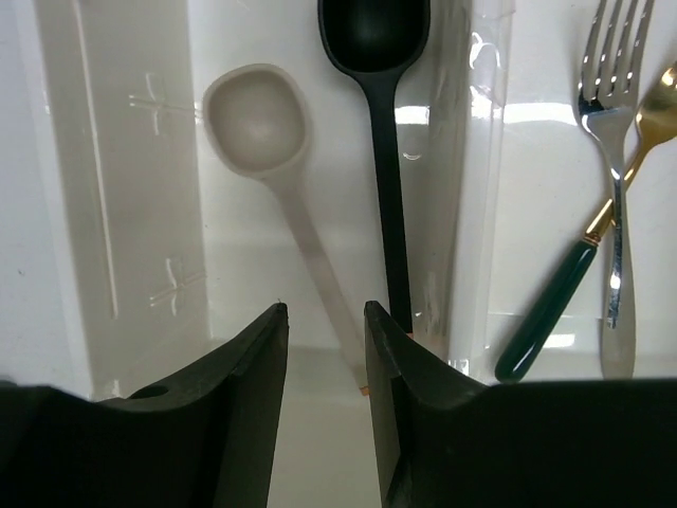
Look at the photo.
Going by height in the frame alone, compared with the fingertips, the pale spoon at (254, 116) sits higher.
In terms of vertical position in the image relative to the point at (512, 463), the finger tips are further up.
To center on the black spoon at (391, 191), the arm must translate right.
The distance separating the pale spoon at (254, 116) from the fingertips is 0.112 m.
